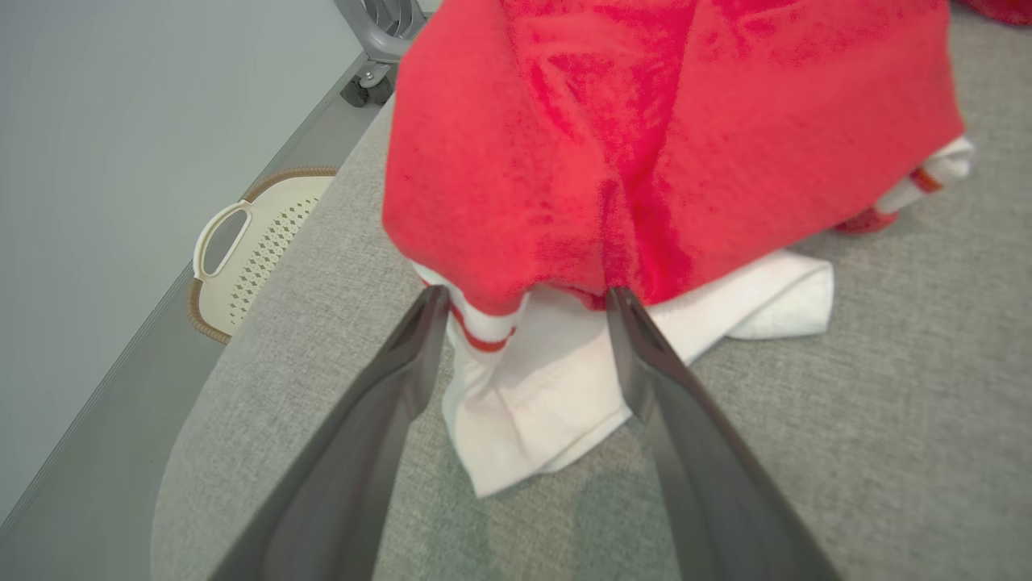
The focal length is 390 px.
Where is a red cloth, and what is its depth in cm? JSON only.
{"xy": [635, 138], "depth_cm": 10.9}
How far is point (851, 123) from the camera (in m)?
0.084
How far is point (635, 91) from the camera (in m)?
0.113
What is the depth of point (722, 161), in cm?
9.6
